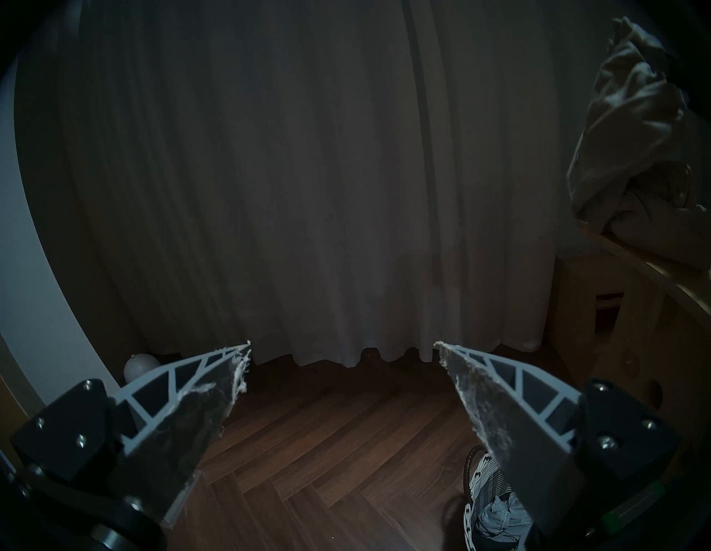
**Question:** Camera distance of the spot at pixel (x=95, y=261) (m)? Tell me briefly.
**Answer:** Roughly 1.316 m from the viewpoint.

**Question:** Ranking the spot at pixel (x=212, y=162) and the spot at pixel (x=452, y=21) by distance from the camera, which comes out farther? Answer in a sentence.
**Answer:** The spot at pixel (x=212, y=162) sits farther back.

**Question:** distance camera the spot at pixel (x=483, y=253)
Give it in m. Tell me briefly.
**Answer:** Looks like 1.008 m.

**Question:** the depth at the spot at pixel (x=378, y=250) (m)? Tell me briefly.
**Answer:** 1.064 m, roughly.

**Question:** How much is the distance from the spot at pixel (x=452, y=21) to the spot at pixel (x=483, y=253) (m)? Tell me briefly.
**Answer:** Somewhere around 0.808 m.

